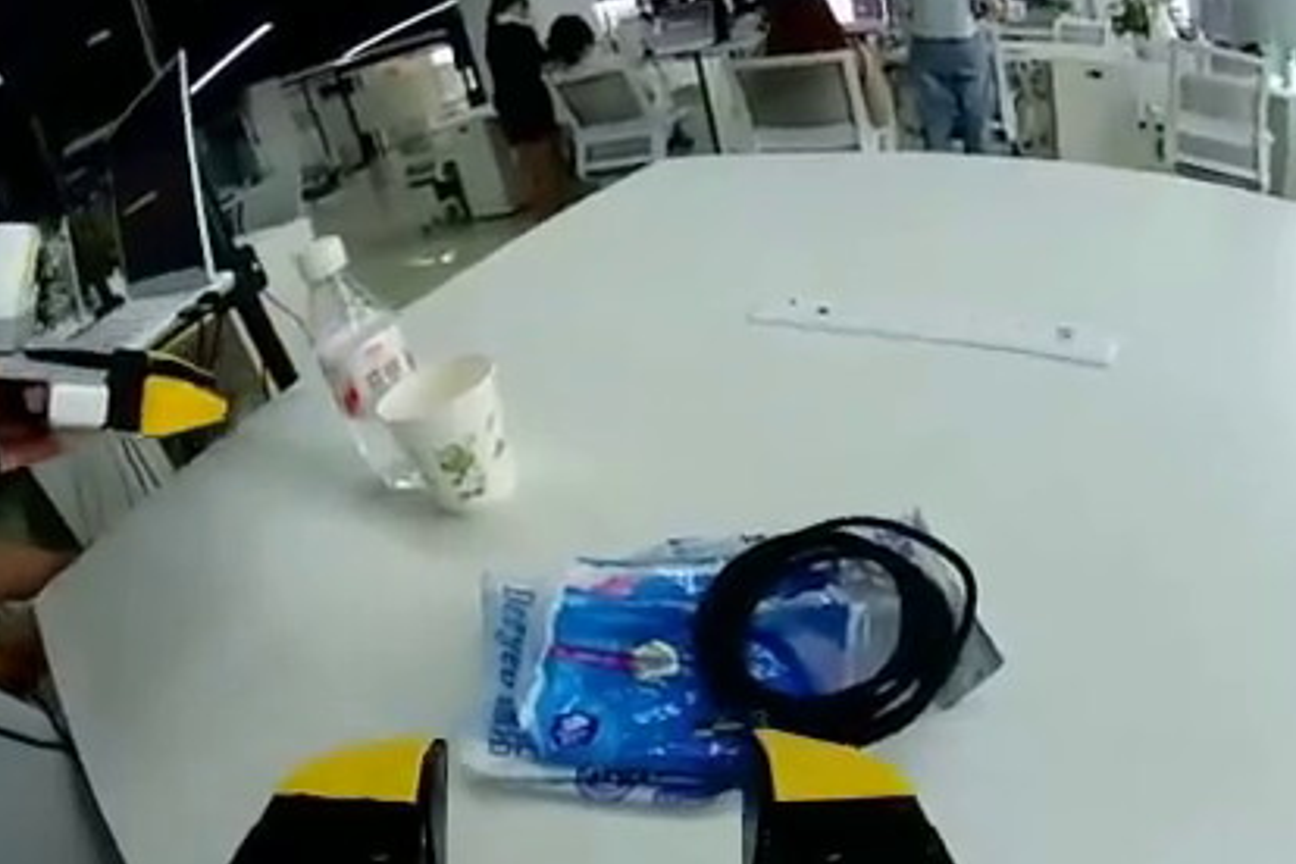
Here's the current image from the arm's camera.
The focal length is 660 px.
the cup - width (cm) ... 5.8
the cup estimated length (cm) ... 9.3
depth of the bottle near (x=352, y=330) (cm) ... 39.2
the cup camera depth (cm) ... 35.7
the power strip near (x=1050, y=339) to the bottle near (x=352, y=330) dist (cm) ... 47.7
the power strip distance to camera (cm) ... 37.9
